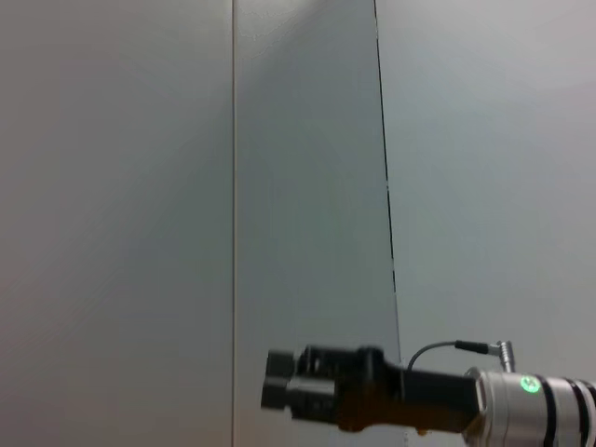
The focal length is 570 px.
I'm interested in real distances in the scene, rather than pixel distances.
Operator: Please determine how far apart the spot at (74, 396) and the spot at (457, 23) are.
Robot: About 87.2 cm
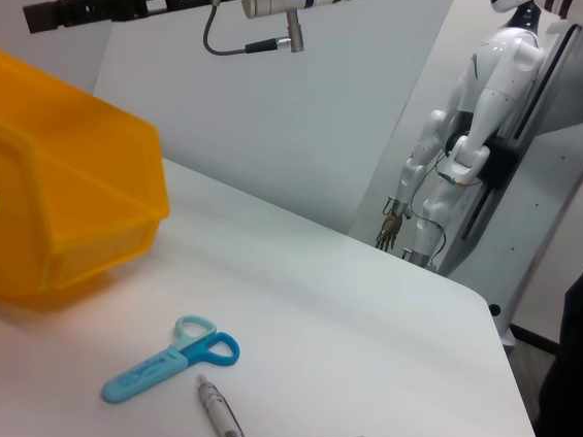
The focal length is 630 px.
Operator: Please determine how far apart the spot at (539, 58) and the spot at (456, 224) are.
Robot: About 54.8 cm
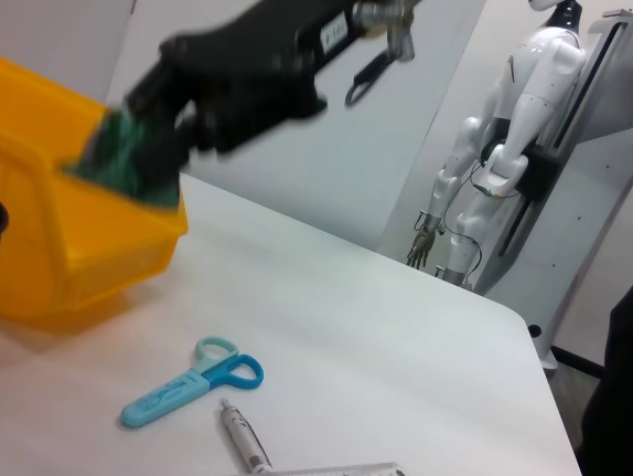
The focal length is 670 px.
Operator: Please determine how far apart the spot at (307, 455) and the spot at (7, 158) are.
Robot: About 25.2 cm
